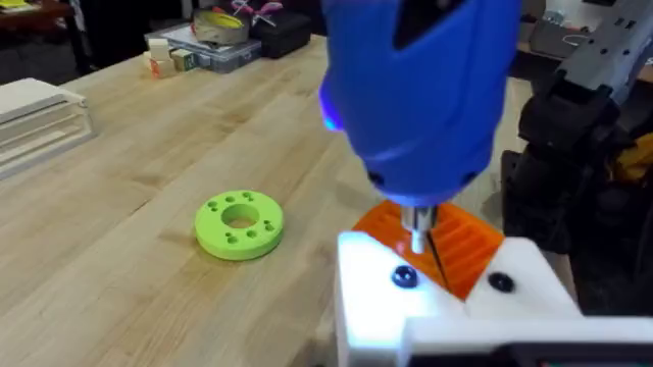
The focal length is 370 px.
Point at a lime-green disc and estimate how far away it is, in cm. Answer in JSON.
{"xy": [239, 218], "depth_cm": 39.4}
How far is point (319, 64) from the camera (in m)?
0.80
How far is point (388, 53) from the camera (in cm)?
7.8
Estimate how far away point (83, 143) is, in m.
0.48
